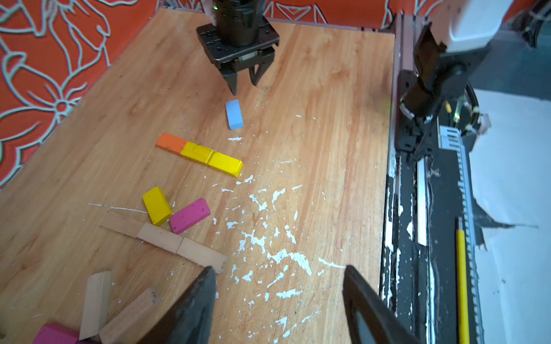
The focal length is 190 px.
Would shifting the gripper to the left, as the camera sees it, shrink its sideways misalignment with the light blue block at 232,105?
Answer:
yes
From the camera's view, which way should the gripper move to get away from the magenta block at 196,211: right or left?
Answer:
right
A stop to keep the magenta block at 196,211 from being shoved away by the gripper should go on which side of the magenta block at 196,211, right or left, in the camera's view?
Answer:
left
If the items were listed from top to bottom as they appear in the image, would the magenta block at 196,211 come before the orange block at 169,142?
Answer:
no
